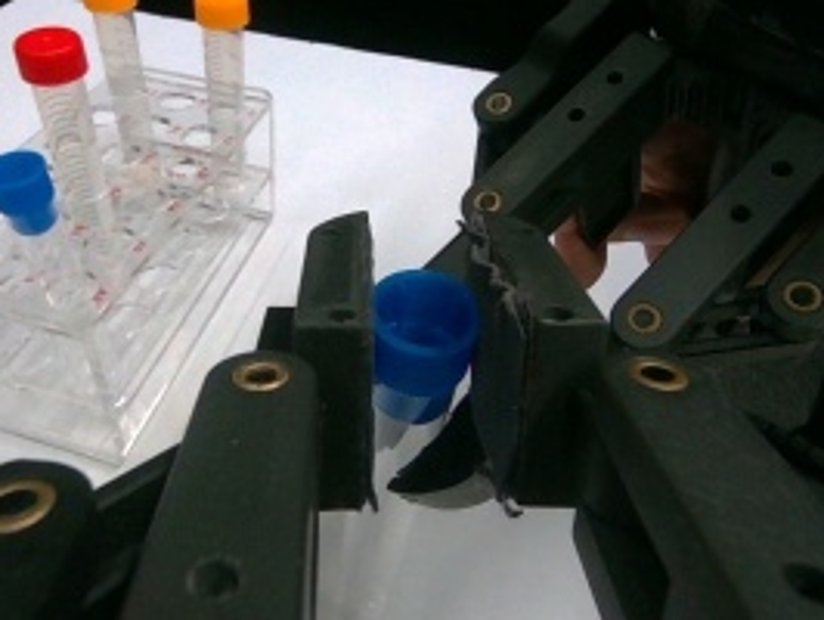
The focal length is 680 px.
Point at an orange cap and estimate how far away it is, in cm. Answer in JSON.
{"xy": [218, 1], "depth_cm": 26.6}
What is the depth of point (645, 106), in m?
0.135
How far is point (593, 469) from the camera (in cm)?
7.4
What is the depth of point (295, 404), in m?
0.067
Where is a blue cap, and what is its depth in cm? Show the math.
Pixel: (17, 178)
Edges: (5, 153), (44, 230)
Size in pixels = √((44 - 5)² + (230 - 153)²) = 86 px
Physical size ≈ 2.3 cm
Depth = focal length · physical size / size in pixels = 680 · 2.3 / 86 = 18.2 cm
